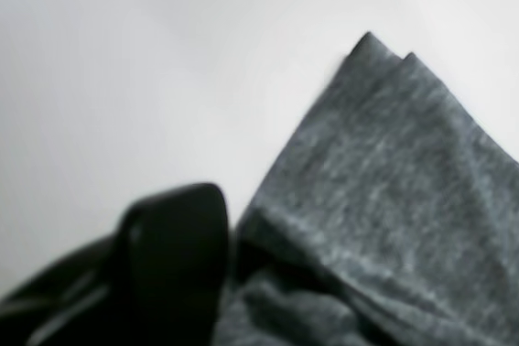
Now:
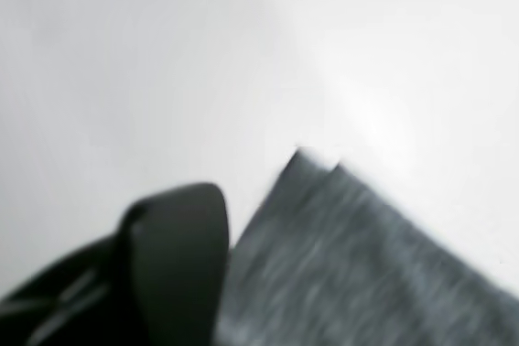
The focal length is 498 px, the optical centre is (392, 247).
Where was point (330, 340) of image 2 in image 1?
[393, 247]
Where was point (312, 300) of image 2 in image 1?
[376, 200]
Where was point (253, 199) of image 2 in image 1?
[314, 86]
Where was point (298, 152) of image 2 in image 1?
[365, 39]
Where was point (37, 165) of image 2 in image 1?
[85, 20]
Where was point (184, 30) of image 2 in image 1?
out of view
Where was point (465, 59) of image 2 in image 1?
out of view
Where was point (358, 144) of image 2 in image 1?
[426, 42]
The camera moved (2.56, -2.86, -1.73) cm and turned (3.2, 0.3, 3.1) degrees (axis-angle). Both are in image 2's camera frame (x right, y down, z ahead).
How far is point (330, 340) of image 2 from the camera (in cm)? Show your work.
Same point in image 1: (393, 247)
Lens distortion: small
With the camera's turn undone = (393, 247) rotated by (-3.2, -0.3, -3.1) degrees = (391, 275)
Shift in y = 275 - 340 = -65 px
Pixels from centre = 275 - 247 = 28 px
Depth = (focal length * move down - pixels from centre * move ahead) / shift = (498 * (-2.86) - 28 * (-1.73)) / (-65) = (-1424.28 - (-48.44)) / (-65) = -1375.84 / (-65) = 21.2 cm
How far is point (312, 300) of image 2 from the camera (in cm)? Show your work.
Same point in image 1: (376, 200)
Lens distortion: small
With the camera's turn undone = (376, 200) rotated by (-3.2, -0.3, -3.1) degrees = (372, 229)
Shift in y = 229 - 300 = -71 px
Pixels from centre = 229 - 247 = -18 px
Depth = (focal length * move down - pixels from centre * move ahead) / shift = (498 * (-2.86) - (-18) * (-1.73)) / (-71) = (-1424.28 - 31.14) / (-71) = -1455.42 / (-71) = 20.5 cm
